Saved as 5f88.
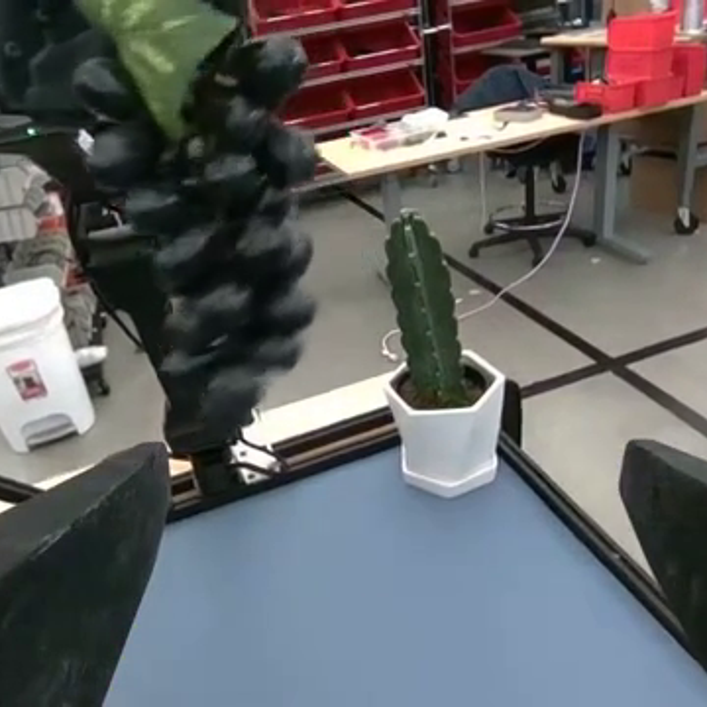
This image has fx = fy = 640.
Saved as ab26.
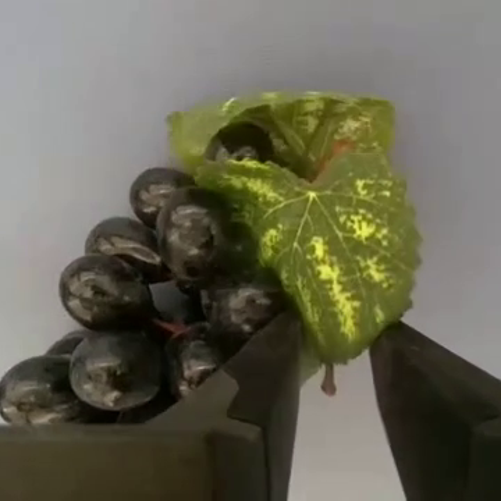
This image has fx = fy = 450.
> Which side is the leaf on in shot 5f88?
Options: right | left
left
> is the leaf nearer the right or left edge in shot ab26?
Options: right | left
right
